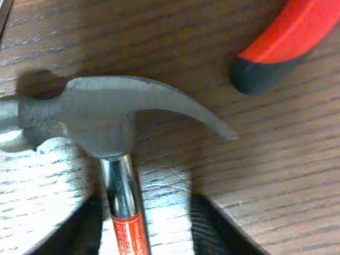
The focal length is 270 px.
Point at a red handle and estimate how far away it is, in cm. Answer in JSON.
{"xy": [294, 19], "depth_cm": 6.7}
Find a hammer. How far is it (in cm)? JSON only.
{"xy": [107, 114], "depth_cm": 7.6}
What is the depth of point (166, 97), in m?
0.077
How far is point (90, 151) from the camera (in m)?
0.076
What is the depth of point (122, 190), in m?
0.084
